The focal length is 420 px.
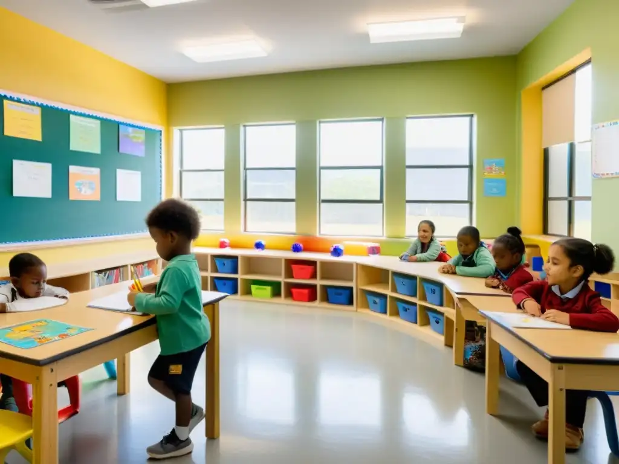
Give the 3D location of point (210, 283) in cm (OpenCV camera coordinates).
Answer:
(-138, 72, 591)

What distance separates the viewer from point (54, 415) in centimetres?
144

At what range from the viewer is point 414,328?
4461 millimetres

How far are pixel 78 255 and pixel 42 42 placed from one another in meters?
2.23

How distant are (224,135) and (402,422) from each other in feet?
16.0

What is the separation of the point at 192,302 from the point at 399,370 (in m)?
1.96

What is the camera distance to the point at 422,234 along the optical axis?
4.94 m

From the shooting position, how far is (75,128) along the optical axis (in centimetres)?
466

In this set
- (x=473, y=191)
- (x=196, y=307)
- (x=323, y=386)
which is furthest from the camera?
(x=473, y=191)

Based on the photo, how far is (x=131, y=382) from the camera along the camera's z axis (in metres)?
3.02

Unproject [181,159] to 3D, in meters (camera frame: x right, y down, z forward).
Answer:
(-1.97, -1.12, 6.54)

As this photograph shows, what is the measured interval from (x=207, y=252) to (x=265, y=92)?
239 centimetres

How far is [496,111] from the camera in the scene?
5207mm

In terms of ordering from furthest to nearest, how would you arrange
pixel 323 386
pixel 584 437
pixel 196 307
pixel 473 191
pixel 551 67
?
pixel 473 191, pixel 551 67, pixel 323 386, pixel 584 437, pixel 196 307

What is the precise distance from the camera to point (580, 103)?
4074 millimetres

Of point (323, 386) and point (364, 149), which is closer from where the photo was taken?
point (323, 386)

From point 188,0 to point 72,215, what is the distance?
263 cm

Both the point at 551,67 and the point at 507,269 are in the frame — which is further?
the point at 551,67

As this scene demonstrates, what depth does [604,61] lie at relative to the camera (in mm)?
3342

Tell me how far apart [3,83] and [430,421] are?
14.9 feet

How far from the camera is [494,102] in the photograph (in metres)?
5.21

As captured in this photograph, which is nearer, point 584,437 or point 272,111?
point 584,437

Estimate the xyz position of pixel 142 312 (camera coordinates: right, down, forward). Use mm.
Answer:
(-734, 352, 1860)
